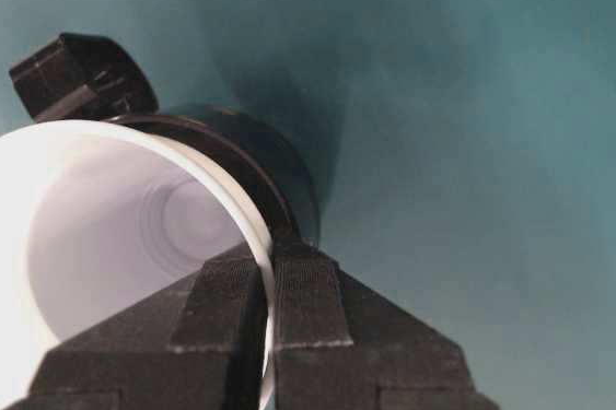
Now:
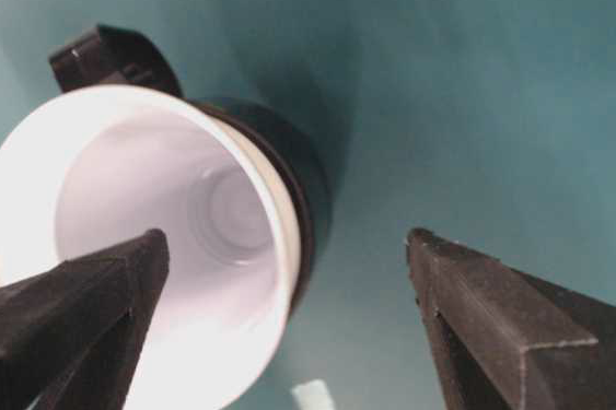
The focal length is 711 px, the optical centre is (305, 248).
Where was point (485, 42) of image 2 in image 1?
[480, 47]
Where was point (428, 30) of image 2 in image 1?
[420, 34]
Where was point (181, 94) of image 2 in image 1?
[154, 105]
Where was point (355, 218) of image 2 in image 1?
[342, 232]
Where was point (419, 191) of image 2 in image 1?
[410, 205]
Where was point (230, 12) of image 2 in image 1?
[209, 14]
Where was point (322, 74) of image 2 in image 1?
[307, 81]
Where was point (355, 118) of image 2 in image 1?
[342, 127]
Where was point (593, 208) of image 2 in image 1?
[592, 222]
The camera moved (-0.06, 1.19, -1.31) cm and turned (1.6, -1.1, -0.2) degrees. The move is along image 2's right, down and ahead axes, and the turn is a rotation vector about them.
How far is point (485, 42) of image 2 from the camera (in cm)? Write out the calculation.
In image 1: (480, 47)
Lens distortion: small
Corrected for the turn = (480, 47) rotated by (-1.6, 1.1, 0.2) degrees = (494, 68)
Parallax in y = 68 - 42 = 26 px
Pixels from centre = 68 - 248 = -180 px
Depth = (focal length × move down - pixels from centre × move ahead) / parallax = (711 × 1.19 - (-180) × (-1.31)) / 26 = (846.09 - 235.8) / 26 = 610.29 / 26 = 23.5 cm
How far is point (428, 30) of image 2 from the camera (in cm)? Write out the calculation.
In image 1: (420, 34)
Lens distortion: small
Corrected for the turn = (420, 34) rotated by (-1.6, 1.1, 0.2) degrees = (434, 55)
Parallax in y = 55 - 30 = 25 px
Pixels from centre = 55 - 248 = -193 px
Depth = (focal length × move down - pixels from centre × move ahead) / parallax = (711 × 1.19 - (-193) × (-1.31)) / 25 = (846.09 - 252.83) / 25 = 593.26 / 25 = 23.7 cm
